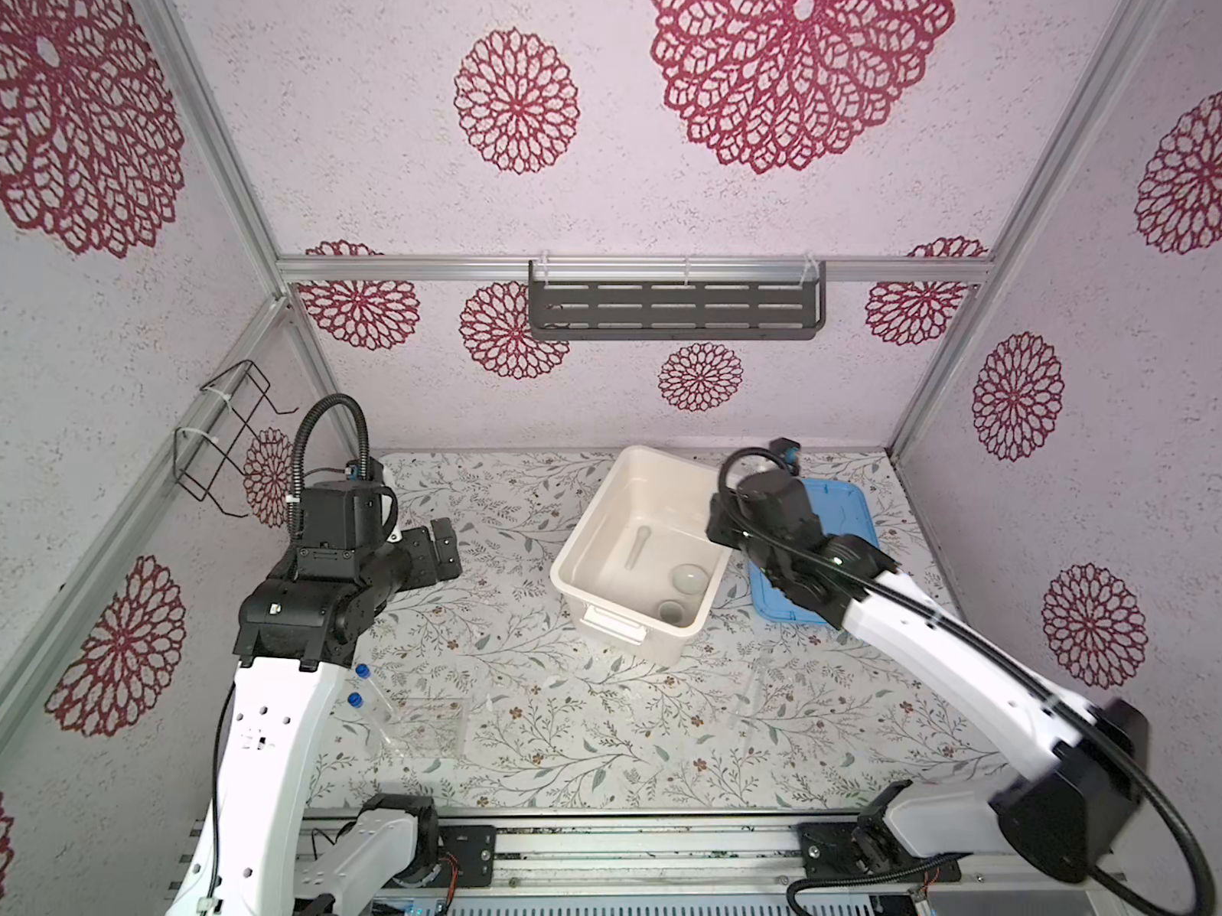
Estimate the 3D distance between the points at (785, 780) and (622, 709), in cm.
25.4
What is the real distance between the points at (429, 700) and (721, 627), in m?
0.494
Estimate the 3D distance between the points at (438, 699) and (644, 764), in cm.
33.4
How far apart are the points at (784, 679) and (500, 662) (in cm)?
46.3
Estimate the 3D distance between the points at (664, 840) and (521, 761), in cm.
22.8
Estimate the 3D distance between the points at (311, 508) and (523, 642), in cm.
54.1
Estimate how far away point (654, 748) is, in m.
0.846
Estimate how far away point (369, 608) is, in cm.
48.7
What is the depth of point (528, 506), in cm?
114.7
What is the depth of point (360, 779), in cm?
82.0
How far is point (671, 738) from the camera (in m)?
0.858
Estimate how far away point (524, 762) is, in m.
0.836
